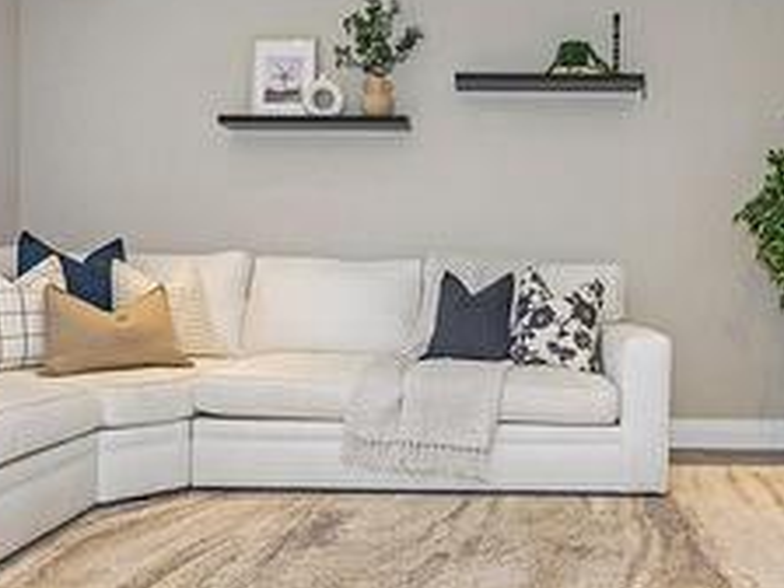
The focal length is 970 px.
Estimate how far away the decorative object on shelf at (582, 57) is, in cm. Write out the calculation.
Edges: (546, 68), (610, 68)
Physical size ~ 31.5 cm
Apparent size = 610 - 546 = 64 px
Distance = focal length * physical size / apparent size = 970 * 31.5 / 64 = 477.4 cm
